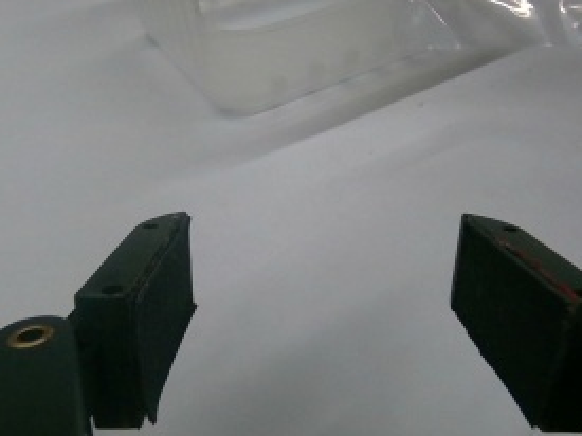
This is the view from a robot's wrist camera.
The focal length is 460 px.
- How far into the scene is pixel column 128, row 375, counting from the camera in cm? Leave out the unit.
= 7.0
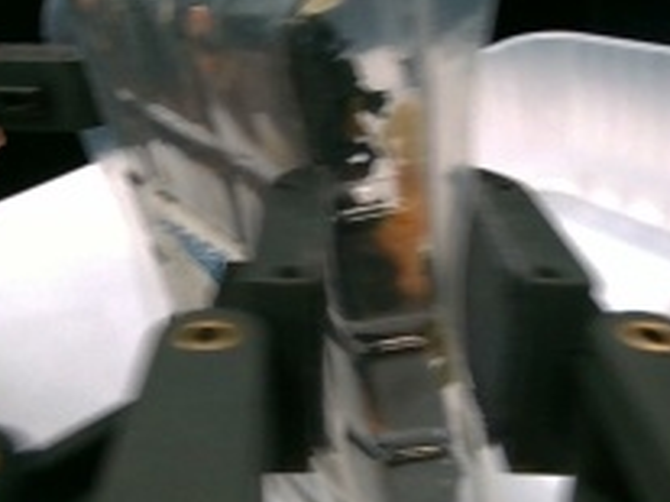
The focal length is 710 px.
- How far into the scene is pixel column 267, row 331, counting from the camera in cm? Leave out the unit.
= 7.2
